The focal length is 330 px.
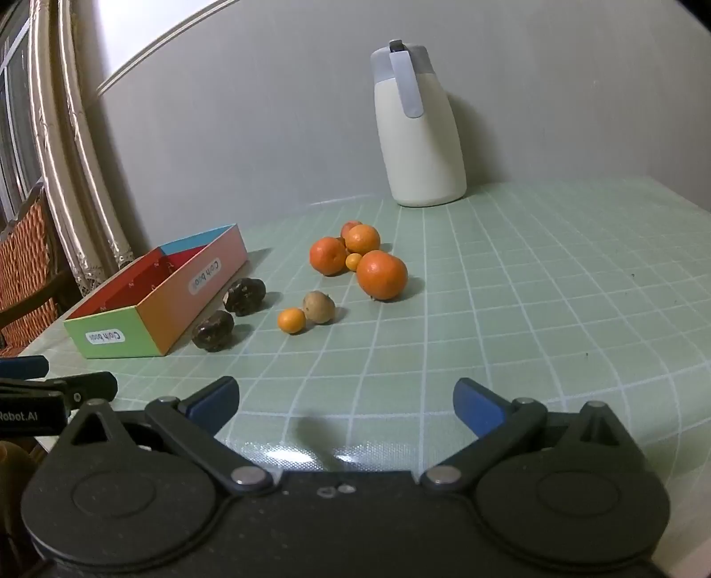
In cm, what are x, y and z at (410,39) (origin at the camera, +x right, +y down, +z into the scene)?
(11.5, -47.6, 45.4)

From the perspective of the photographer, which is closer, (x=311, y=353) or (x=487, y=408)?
(x=487, y=408)

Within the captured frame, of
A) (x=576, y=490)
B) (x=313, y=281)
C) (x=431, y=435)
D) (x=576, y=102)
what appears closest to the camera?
(x=576, y=490)

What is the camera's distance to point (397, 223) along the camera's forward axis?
0.455 metres

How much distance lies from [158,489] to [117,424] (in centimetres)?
3.1

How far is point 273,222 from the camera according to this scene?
2.156 feet

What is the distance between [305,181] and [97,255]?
2.100ft

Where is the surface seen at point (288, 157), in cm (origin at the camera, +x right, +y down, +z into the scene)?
(-12.0, -29.7, 62.6)

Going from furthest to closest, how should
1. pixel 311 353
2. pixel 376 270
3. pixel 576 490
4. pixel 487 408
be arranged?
pixel 376 270 > pixel 311 353 > pixel 487 408 > pixel 576 490

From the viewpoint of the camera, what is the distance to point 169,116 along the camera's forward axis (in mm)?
625

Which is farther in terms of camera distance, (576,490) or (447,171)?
(447,171)

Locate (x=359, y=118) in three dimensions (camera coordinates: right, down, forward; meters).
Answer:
(0.024, -0.346, 0.556)

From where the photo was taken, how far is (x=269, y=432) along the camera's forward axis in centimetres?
17.3

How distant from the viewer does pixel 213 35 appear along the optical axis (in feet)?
1.664

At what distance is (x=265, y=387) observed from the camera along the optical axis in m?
0.210

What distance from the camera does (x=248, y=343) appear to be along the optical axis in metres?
0.273

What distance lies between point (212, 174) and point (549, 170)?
0.720 meters

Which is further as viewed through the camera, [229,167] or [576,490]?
[229,167]

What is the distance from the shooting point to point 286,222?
0.618m

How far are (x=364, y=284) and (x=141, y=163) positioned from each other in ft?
2.614

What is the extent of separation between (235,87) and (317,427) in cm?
69.3

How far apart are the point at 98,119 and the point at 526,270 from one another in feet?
3.578

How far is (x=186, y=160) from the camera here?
67.8cm
